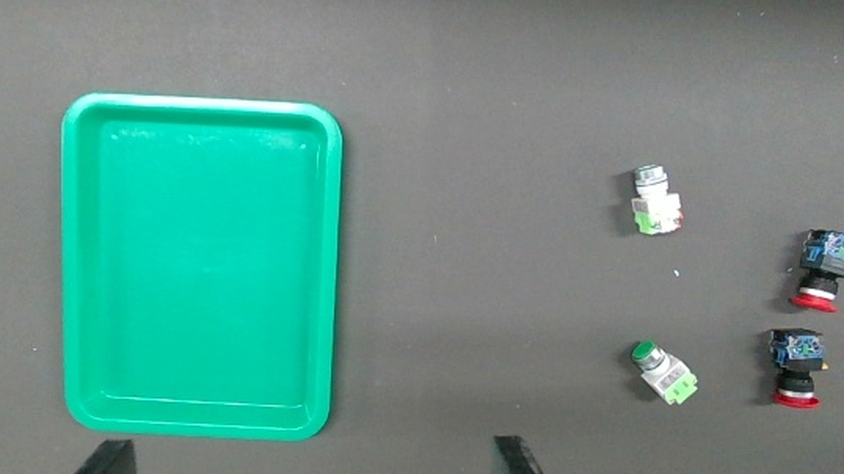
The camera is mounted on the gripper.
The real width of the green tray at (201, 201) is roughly 26.3 centimeters.
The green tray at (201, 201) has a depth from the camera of 60.4 centimeters.
